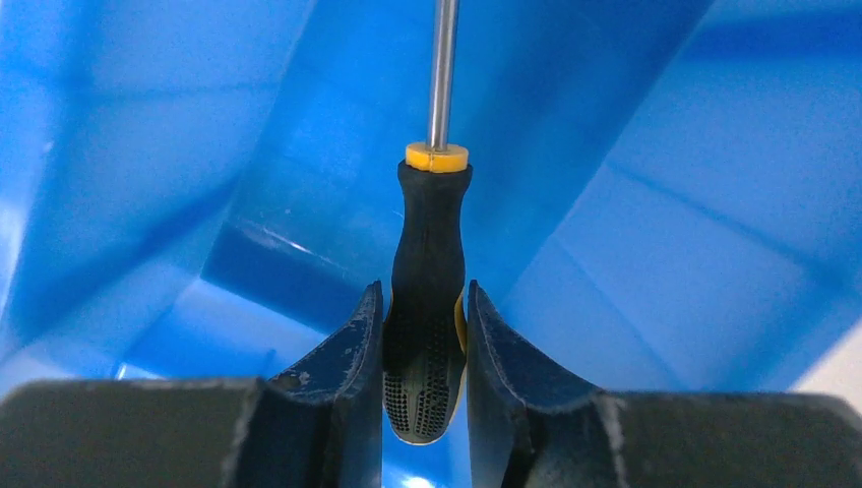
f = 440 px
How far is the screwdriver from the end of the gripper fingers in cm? ~2.8 cm.
